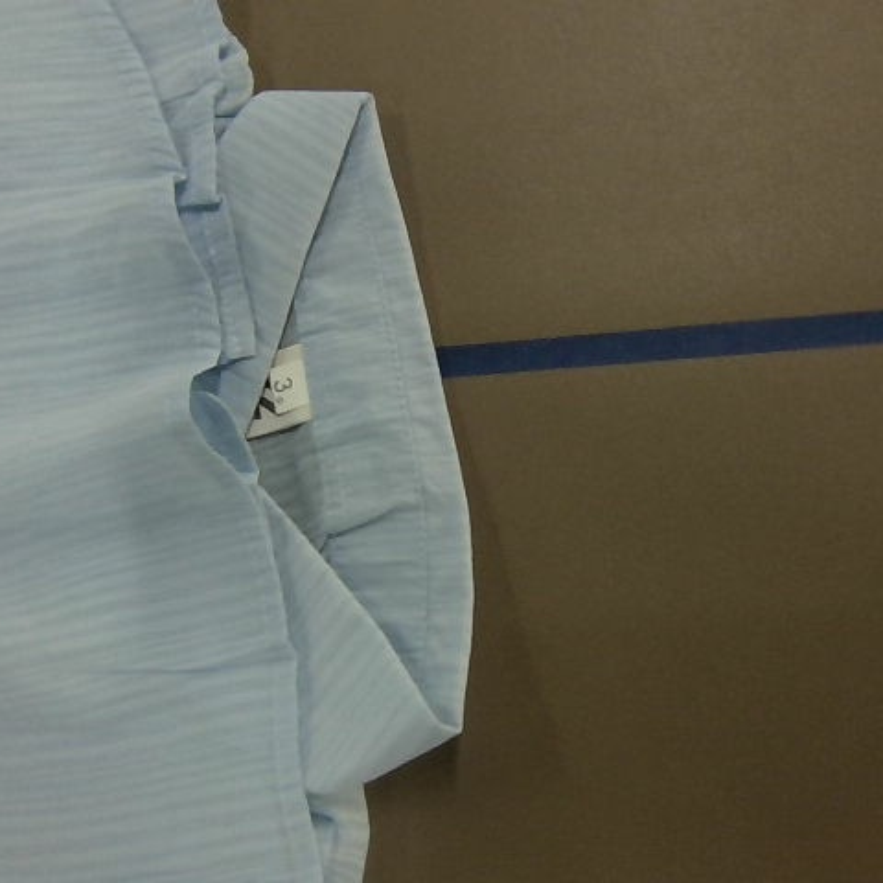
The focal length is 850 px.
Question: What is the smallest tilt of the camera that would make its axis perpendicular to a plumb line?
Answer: 76 degrees

